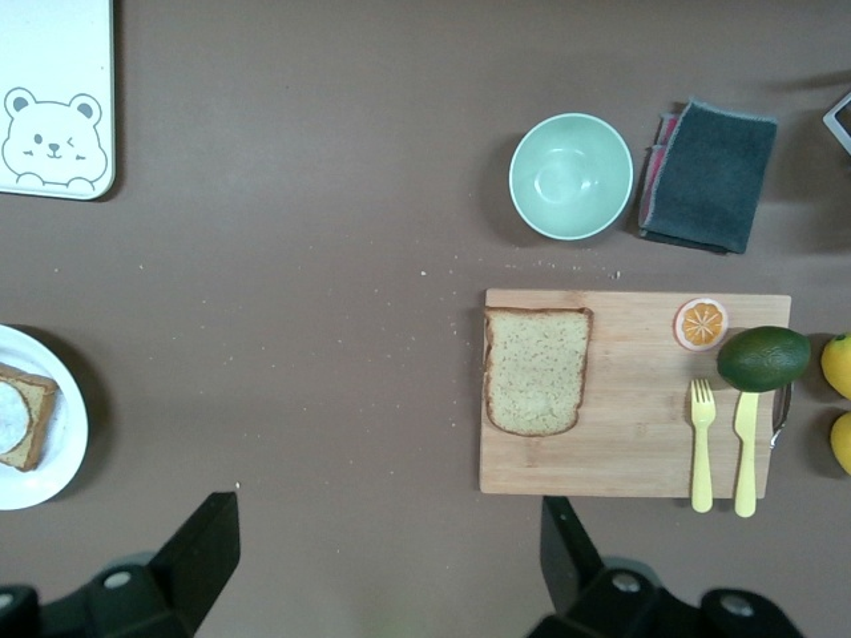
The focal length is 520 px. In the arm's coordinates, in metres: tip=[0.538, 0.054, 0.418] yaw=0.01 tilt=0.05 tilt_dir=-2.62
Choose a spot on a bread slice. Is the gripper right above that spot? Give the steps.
Bread slice: at (536, 359)
Going straight down, the gripper lands at: (431, 321)
Offset right in the picture ≈ 0.113 m
Offset up in the picture ≈ -0.037 m
Picture right, in the arm's axes = (cos(yaw), sin(yaw)) = (cos(0.01), sin(0.01)) = (1.000, 0.010)
Picture up, in the arm's axes = (-sin(yaw), cos(yaw)) = (-0.010, 1.000)
Move = offset right · picture right + offset up · picture up = 0.113 · (1.000, 0.010) + (-0.037) · (-0.010, 1.000) = (0.113, -0.036) m
New position = tip + move = (0.538, 0.054) + (0.113, -0.036) = (0.651, 0.018) m
Distance to move = √(0.113² + (-0.036)²) = 0.119 m
Lined up (within 0.02 m)? 0.119 ≥ 0.02, so no
